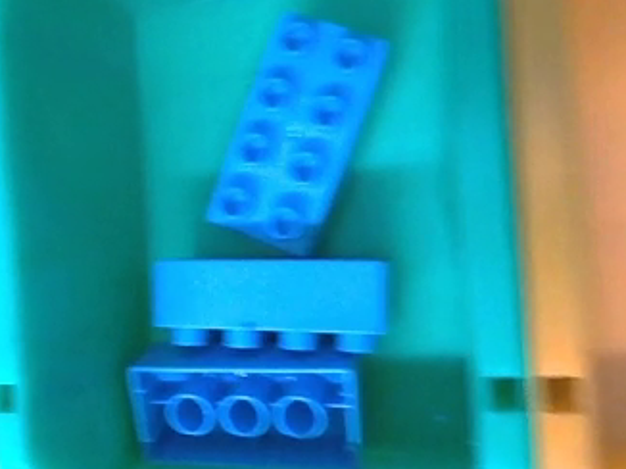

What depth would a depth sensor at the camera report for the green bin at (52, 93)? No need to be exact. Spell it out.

Nineteen centimetres

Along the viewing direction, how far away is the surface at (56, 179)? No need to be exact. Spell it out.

Nineteen centimetres

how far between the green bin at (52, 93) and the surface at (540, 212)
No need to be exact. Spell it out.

Twelve centimetres

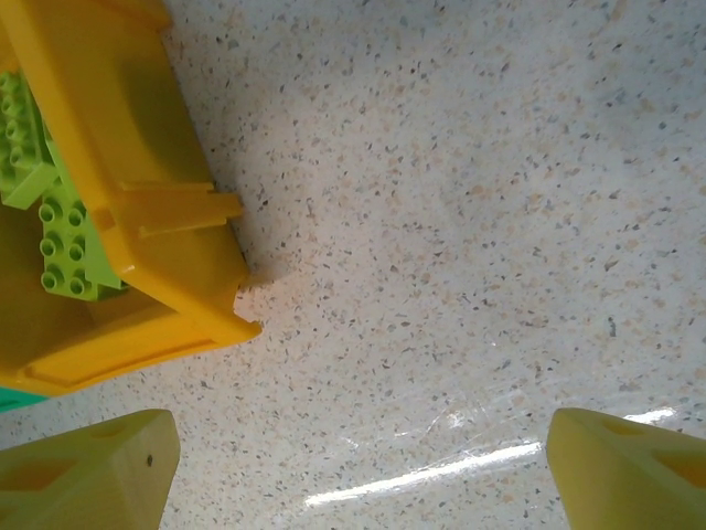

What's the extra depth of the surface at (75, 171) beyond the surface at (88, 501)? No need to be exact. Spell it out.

Six centimetres

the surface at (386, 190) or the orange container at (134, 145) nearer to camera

The orange container at (134, 145)

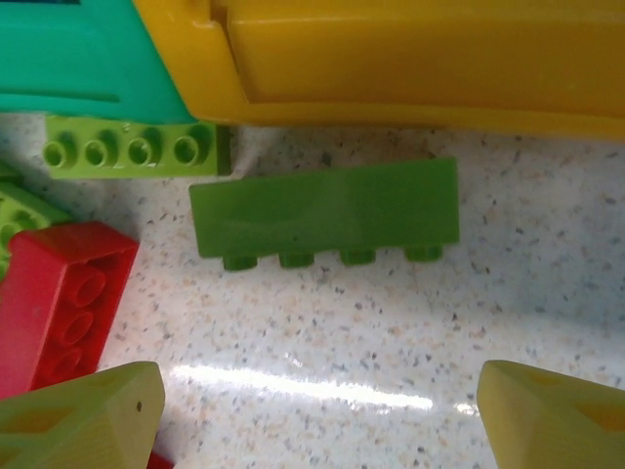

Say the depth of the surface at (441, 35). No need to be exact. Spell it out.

Six centimetres

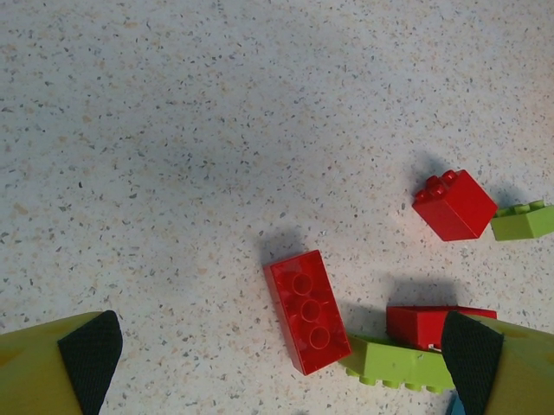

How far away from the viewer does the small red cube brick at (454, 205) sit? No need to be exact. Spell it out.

Twenty-three centimetres

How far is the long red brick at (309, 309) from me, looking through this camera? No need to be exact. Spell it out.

Twenty centimetres

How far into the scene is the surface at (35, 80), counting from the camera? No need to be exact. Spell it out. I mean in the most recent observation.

Nineteen centimetres

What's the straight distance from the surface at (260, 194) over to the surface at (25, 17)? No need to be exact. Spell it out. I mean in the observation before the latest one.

Six centimetres

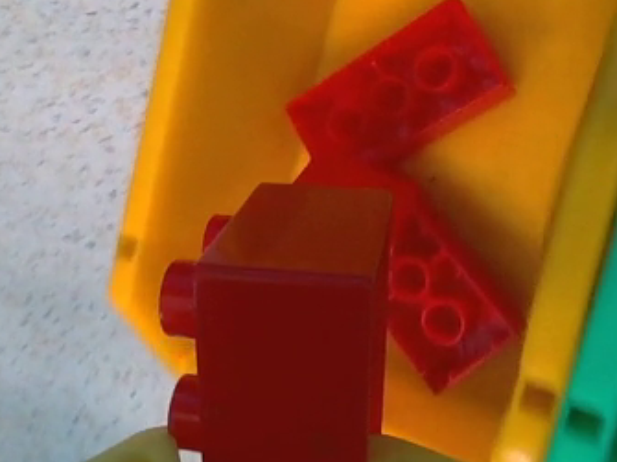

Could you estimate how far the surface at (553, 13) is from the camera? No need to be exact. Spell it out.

Twenty-two centimetres

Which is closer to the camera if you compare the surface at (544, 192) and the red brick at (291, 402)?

The red brick at (291, 402)

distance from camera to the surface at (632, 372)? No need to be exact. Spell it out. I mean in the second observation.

Seventeen centimetres

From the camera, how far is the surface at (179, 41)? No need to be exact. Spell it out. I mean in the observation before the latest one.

Twenty-two centimetres

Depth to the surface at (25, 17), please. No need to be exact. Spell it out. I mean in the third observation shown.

Eight centimetres

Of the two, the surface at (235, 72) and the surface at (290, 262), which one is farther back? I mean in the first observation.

The surface at (235, 72)

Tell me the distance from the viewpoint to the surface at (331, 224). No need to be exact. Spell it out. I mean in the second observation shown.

Nineteen centimetres

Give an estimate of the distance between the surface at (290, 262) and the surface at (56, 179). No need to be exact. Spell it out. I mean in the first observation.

Six centimetres

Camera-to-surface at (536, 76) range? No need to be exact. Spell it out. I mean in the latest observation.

Twenty-two centimetres

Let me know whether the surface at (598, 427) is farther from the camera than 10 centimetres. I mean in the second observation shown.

No

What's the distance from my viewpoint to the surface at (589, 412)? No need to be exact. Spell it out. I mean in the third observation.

Seven centimetres

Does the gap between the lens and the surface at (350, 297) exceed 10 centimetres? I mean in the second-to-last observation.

Yes

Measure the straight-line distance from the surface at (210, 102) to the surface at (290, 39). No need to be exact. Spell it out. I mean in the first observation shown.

Four centimetres

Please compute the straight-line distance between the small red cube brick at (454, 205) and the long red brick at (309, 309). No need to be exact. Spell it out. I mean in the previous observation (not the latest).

Twelve centimetres

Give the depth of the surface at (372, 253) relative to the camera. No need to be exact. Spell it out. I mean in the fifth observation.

Eight centimetres

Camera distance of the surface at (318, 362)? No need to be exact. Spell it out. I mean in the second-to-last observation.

Nineteen centimetres

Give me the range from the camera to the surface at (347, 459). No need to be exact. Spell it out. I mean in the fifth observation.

Eight centimetres

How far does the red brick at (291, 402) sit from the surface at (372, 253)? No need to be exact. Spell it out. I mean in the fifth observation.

Two centimetres

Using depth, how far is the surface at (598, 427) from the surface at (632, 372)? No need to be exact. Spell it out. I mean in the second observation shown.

Eleven centimetres

